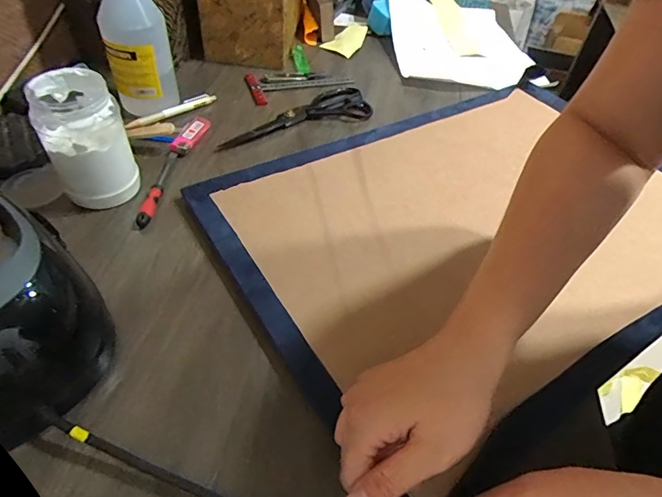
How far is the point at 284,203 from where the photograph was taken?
0.490m

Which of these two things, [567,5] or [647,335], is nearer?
[647,335]

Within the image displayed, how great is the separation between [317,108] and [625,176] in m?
0.426

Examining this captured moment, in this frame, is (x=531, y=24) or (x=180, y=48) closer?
(x=180, y=48)

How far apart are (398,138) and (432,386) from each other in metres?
0.409

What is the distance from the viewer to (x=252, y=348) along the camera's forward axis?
37.3 cm

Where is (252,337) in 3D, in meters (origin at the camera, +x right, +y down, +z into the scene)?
(-0.068, 0.078, 0.380)

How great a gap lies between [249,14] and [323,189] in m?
0.346

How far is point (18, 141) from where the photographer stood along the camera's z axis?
1.709ft

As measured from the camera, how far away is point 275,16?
66.3 cm

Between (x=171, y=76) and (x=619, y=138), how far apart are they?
52.2 cm

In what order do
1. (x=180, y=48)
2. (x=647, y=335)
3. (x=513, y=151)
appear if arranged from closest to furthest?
1. (x=647, y=335)
2. (x=513, y=151)
3. (x=180, y=48)

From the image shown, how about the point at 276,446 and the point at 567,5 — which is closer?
the point at 276,446

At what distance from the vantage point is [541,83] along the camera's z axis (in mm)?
724

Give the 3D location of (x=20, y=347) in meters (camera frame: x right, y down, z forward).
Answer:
(-0.227, 0.073, 0.320)

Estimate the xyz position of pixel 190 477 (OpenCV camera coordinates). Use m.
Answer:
(-0.099, 0.161, 0.307)

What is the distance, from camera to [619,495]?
22.8cm

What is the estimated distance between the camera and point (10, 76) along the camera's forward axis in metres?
0.564

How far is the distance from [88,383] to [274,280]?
0.174m

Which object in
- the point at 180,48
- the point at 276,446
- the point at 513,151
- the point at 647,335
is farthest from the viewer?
the point at 180,48

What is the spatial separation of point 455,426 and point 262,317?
20.3 cm

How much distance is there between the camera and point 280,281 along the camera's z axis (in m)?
0.424

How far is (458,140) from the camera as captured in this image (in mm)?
608
